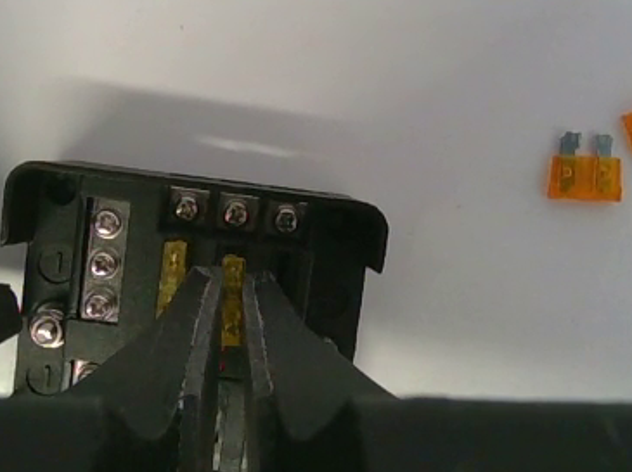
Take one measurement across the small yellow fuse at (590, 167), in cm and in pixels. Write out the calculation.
Actual size ≈ 1.8 cm
Edge pixels: (551, 165), (620, 169)
Size in pixels = √((620 − 551)² + (169 − 165)²) = 69 px
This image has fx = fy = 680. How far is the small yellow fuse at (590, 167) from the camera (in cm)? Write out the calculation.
Distance = focal length × actual size / size in pixels = 680 × 1.8 / 69 = 17.7 cm
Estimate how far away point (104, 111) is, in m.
0.18
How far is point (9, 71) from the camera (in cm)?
18.4
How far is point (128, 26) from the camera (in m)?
0.18
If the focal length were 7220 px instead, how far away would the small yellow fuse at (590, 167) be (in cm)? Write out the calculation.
Distance = focal length × actual size / size in pixels = 7220 × 1.8 / 69 = 188.3 cm
